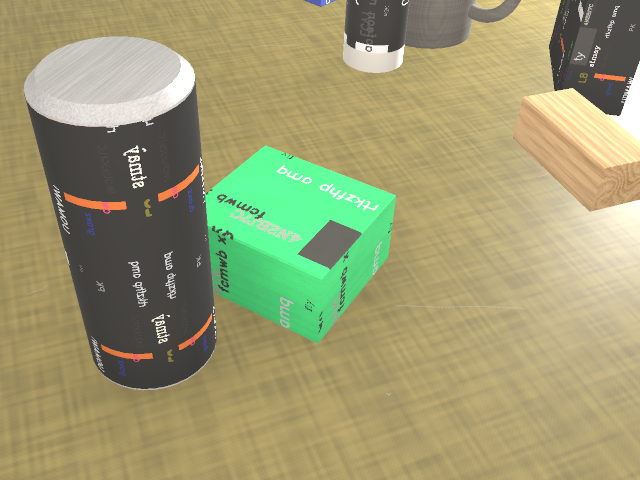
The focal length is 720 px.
depth of the can @ <129, 203>
Answer in cm. Number only.

23.2

Where along the depth axis is the spot at pixel <63, 124>, counting from the camera, in cm? Number only.

21.4

What's the depth to the block @ <580, 148>, in cm? Number only.

39.7

Estimate how far from the lens the box @ <295, 239> is. Answer in cm. Number only.

31.2

depth of the spot at pixel <270, 194>
Answer in cm. Number only.

33.5

What's the additional depth of the spot at pixel <549, 156> compared with the spot at pixel <155, 186>, in cm? Number only.

19.1

